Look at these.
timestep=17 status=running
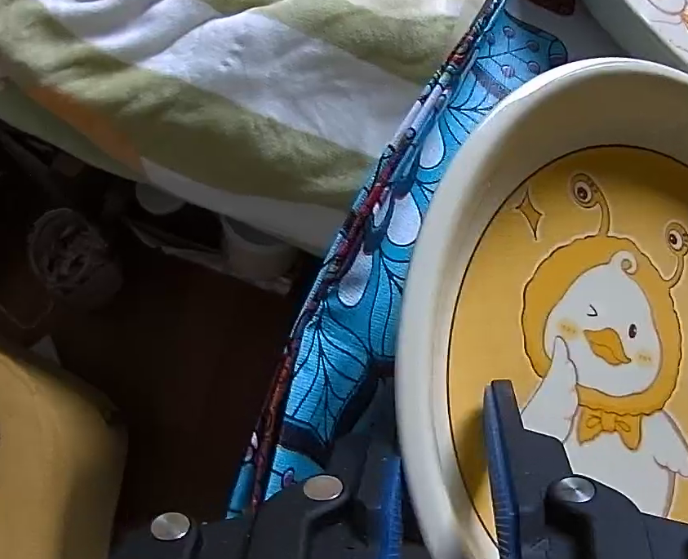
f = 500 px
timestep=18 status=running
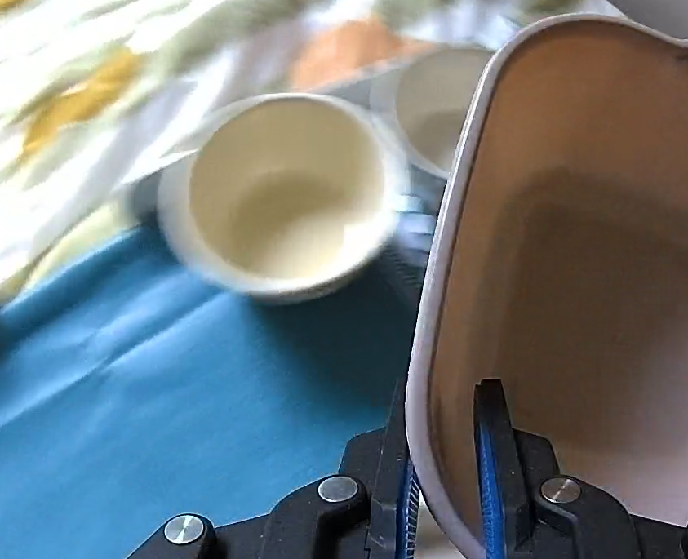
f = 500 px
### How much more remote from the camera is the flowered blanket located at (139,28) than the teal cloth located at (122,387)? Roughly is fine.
About 35 cm

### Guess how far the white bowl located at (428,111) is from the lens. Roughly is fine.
About 30 cm

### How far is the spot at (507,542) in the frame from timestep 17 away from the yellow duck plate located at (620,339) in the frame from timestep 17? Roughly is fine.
About 9 cm

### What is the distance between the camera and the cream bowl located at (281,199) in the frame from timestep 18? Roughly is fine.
About 28 cm

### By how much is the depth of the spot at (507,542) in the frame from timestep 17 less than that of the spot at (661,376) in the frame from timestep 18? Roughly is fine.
8 cm

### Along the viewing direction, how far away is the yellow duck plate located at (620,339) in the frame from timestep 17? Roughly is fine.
About 13 cm

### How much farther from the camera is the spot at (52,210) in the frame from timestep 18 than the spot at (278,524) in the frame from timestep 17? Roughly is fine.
41 cm

